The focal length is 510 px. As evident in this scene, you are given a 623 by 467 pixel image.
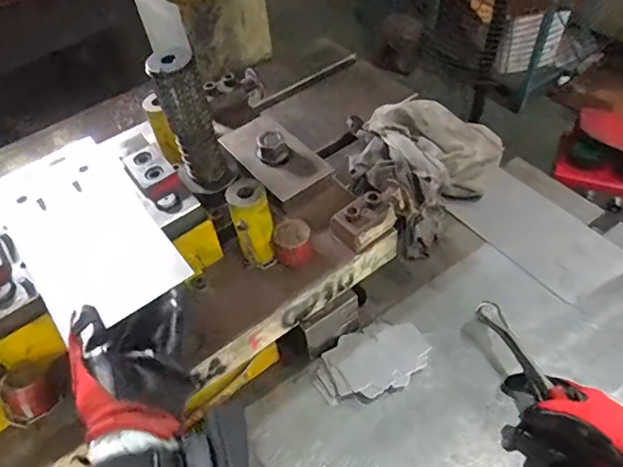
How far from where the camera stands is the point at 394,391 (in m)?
0.583

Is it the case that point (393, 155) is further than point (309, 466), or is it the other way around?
point (393, 155)

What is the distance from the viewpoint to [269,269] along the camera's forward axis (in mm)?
561

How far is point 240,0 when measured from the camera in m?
0.955

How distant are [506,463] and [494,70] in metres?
2.273

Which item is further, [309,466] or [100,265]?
[309,466]

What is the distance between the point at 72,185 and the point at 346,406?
38.7 centimetres

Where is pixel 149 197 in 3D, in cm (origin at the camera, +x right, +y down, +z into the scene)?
(-16.7, -3.7, 52.8)

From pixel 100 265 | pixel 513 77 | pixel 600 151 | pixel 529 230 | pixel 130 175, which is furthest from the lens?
pixel 513 77

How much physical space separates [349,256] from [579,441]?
0.282 metres

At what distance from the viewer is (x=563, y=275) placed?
0.676 m

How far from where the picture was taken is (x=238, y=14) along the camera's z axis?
97.2cm

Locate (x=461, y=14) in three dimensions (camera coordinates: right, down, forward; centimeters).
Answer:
(65.8, -96.1, 224.3)

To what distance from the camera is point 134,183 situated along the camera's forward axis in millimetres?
539

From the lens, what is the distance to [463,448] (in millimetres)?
551

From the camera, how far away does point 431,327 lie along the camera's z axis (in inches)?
24.98

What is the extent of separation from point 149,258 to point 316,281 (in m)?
0.175

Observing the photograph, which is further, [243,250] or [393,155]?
[393,155]

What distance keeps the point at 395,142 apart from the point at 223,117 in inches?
10.42

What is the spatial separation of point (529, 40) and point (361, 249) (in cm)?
223.5

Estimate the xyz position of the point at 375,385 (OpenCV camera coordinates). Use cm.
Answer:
(7.3, 17.4, 58.6)

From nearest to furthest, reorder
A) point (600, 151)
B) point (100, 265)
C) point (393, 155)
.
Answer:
point (100, 265) < point (393, 155) < point (600, 151)

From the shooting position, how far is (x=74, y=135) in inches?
52.37
